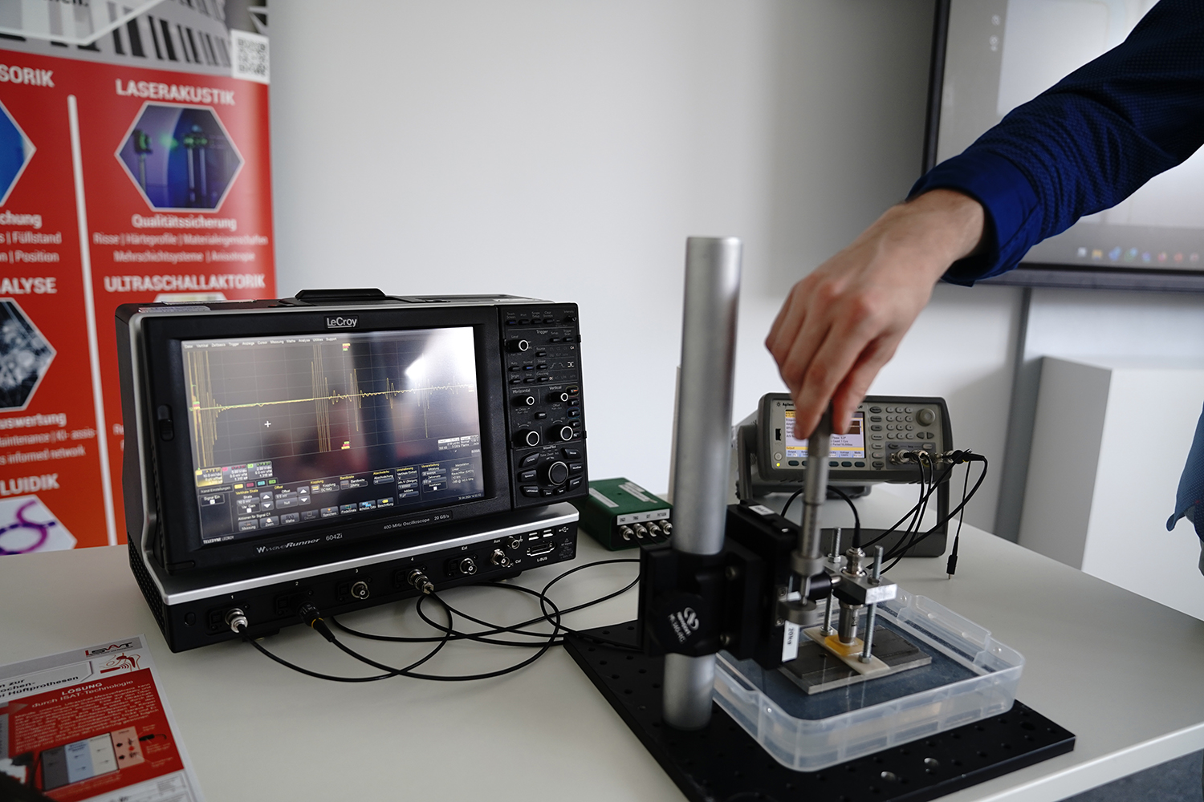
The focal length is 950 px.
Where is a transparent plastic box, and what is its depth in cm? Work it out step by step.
Position in the image: (881, 700)
Endpoints: (742, 724), (1023, 659)
Size in the image = sqrt((1023 - 742)**2 + (724 - 659)**2) = 288 px
Physical size ~ 19.7 cm
Depth = focal length * physical size / size in the image = 950 * 19.7 / 288 = 65.0 cm
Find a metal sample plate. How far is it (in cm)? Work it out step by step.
Position in the image: (839, 672)
Endpoints: (783, 674), (929, 657)
Size in the image = sqrt((929 - 783)**2 + (674 - 657)**2) = 147 px
Physical size ~ 10.5 cm
Depth = focal length * physical size / size in the image = 950 * 10.5 / 147 = 67.9 cm
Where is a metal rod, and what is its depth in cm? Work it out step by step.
Position in the image: (703, 443)
Endpoints: (685, 727), (714, 237)
Size in the image = sqrt((714 - 685)**2 + (727 - 237)**2) = 491 px
Physical size ~ 30.9 cm
Depth = focal length * physical size / size in the image = 950 * 30.9 / 491 = 59.8 cm
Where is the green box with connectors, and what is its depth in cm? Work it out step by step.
Position in the image: (624, 515)
Endpoints: (572, 503), (672, 525)
Size in the image = sqrt((672 - 572)**2 + (525 - 503)**2) = 102 px
Physical size ~ 10.4 cm
Depth = focal length * physical size / size in the image = 950 * 10.4 / 102 = 96.9 cm
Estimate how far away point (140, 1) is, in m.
1.319
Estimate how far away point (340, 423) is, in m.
0.766
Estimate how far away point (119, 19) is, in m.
1.314
